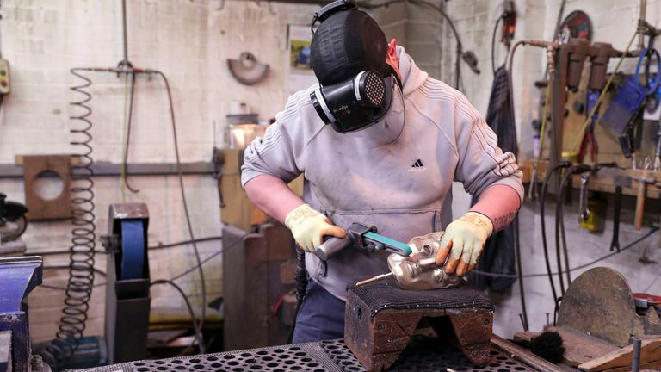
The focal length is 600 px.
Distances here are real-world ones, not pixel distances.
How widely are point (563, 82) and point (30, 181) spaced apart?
127 inches

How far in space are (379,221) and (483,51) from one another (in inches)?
104

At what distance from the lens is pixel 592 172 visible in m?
2.96

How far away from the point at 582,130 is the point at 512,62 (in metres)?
0.67

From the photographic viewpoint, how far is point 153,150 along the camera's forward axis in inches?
166

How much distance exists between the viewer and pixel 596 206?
10.7ft

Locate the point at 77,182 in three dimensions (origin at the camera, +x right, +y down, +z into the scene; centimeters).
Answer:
(-170, -3, 403)

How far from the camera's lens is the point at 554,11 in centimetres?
357

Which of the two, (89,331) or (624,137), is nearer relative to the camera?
(624,137)

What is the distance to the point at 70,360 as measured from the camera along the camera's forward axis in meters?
3.27

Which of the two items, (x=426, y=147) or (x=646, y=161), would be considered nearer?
(x=426, y=147)

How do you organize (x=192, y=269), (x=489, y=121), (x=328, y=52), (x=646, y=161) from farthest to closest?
(x=192, y=269), (x=489, y=121), (x=646, y=161), (x=328, y=52)

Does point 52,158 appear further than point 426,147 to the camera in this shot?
Yes

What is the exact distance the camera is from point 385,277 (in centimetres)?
153

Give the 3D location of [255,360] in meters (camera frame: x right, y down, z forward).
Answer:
(-0.18, 0.42, 1.45)

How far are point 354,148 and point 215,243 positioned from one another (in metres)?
2.93

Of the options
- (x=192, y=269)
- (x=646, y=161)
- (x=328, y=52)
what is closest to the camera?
(x=328, y=52)

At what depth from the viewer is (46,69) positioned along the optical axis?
3.91 meters

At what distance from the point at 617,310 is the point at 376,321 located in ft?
2.53

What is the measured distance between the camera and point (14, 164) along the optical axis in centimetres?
388

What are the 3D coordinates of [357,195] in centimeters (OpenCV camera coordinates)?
(8, 3, 170)

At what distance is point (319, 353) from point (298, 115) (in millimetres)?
666

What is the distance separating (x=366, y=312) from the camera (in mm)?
1362
